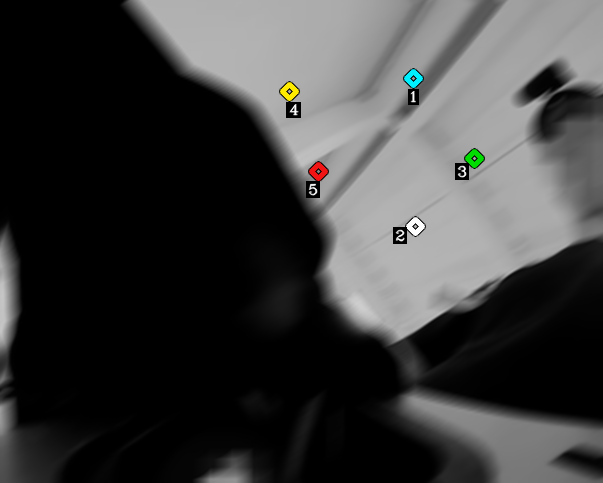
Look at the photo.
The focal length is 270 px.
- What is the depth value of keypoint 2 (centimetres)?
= 242
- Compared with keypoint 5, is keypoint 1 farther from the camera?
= No.
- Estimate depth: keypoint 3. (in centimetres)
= 172
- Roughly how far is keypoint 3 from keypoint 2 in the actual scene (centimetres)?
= 83
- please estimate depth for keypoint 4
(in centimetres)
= 114
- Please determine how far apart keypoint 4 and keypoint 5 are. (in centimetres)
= 141
